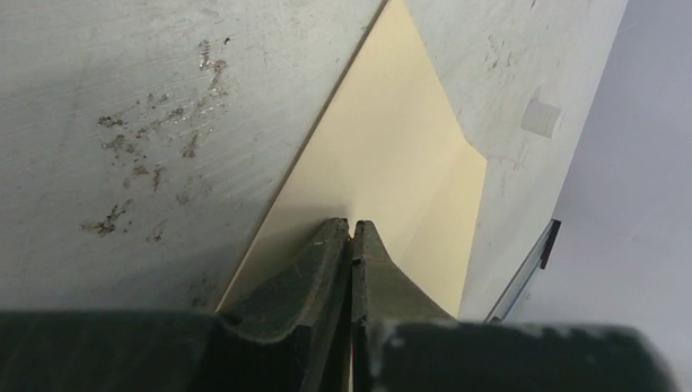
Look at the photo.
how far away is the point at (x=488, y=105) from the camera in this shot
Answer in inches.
Roughly 9.2 in.
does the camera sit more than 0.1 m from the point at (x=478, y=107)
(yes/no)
yes
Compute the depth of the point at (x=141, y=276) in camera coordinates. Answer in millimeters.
Roughly 99 mm.
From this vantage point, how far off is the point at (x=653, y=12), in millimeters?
About 500 mm.
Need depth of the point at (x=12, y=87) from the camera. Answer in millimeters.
Somewhere near 66 mm.
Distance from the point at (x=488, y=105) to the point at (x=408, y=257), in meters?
Roughly 0.083 m.
